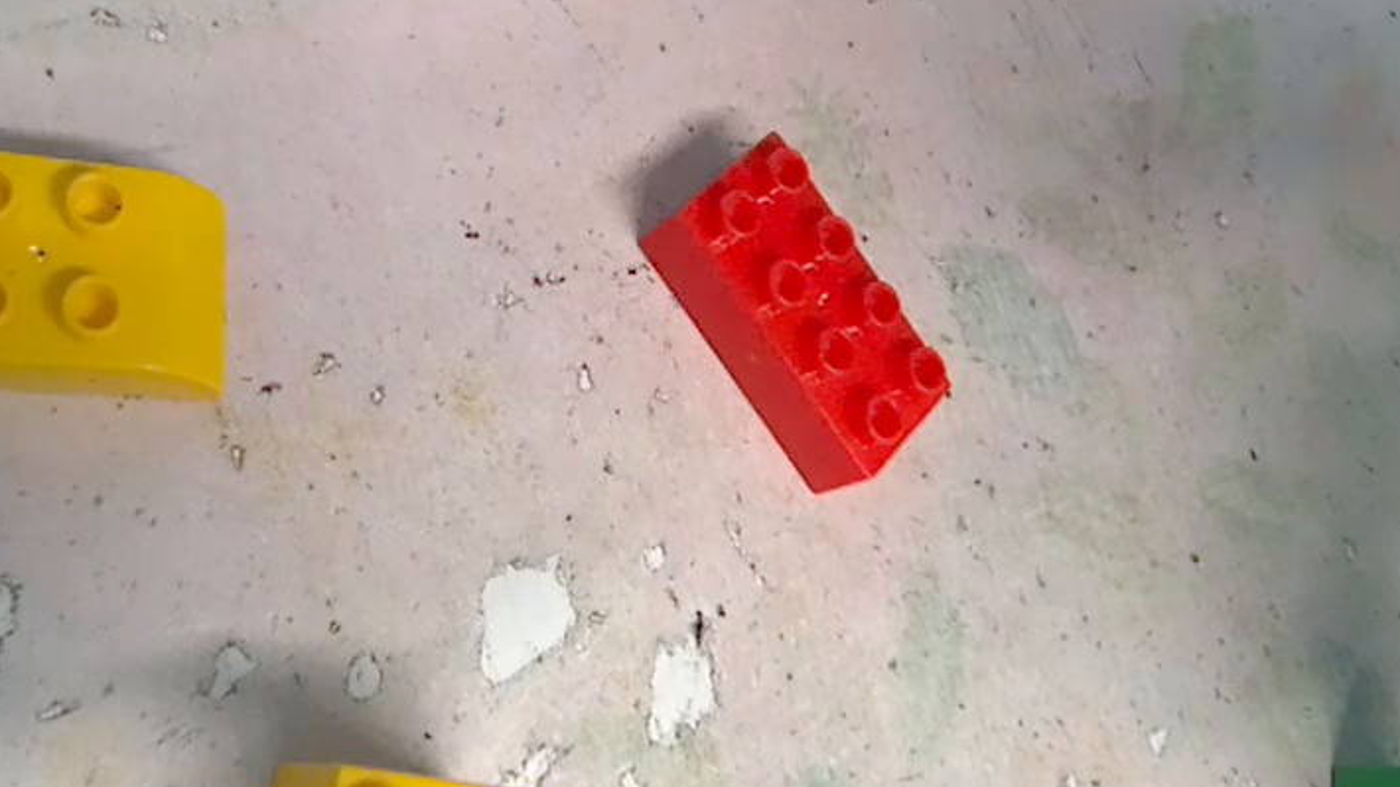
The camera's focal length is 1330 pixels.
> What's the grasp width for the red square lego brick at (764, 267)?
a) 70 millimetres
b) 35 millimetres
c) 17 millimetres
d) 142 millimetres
b) 35 millimetres
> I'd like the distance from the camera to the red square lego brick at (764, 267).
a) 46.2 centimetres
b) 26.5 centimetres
b) 26.5 centimetres
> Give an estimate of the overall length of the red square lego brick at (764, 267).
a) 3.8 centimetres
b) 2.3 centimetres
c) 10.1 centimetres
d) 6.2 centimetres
d) 6.2 centimetres
